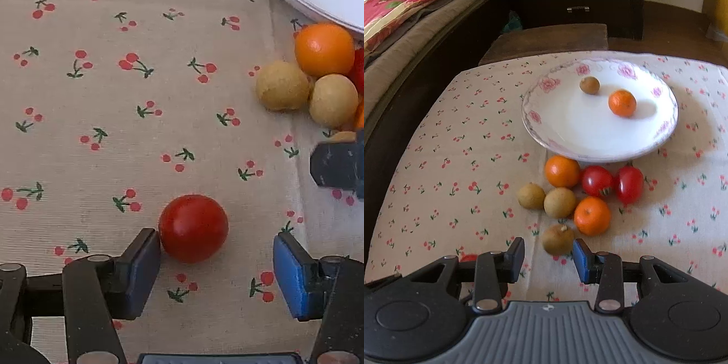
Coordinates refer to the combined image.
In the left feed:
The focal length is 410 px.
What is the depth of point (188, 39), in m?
0.228
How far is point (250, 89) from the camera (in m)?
0.222
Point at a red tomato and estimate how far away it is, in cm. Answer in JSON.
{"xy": [193, 228], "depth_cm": 15.5}
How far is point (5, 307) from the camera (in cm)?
7.3
